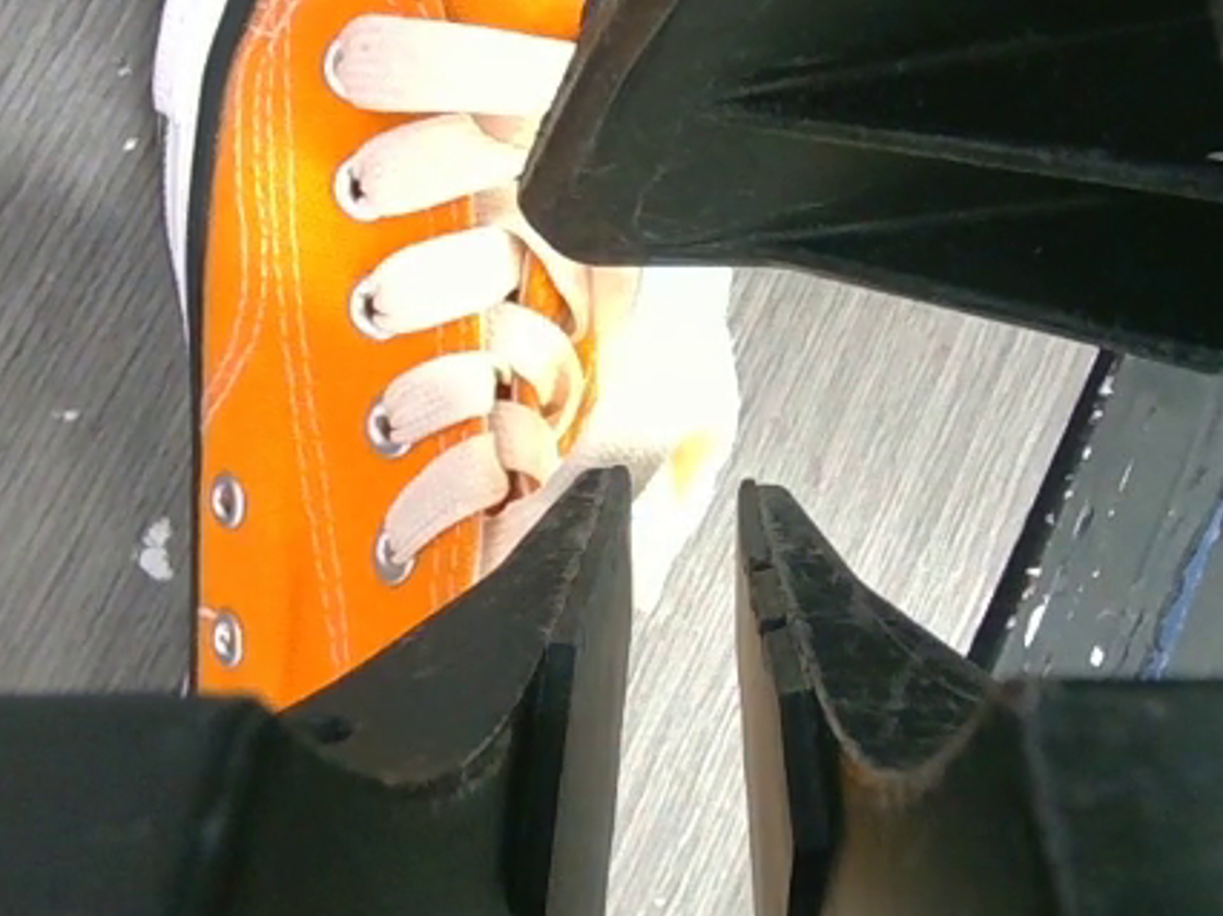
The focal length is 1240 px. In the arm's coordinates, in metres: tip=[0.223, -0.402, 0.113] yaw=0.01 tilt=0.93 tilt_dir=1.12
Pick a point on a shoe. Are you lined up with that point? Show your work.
Shoe: pixel (432, 366)
Where the gripper would land if lowered vertically: (550, 455)
Error right in the picture ~ -0.017 m
Error up in the picture ~ 0.013 m
Picture right, in the arm's axes = (cos(yaw), sin(yaw)) = (cos(0.01), sin(0.01)) = (1.000, 0.010)
Picture up, in the arm's axes = (-sin(yaw), cos(yaw)) = (-0.010, 1.000)
Move = error right * picture right + error up * picture up = -0.017 * (1.000, 0.010) + 0.013 * (-0.010, 1.000) = (-0.017, 0.013) m
Target = tip + move = (0.223, -0.402) + (-0.017, 0.013) = (0.206, -0.389) m
Length of the move = sqrt((-0.017)**2 + 0.013**2) = 0.021 m
Lined up (within 0.02 m)? 0.021 >= 0.02, so no
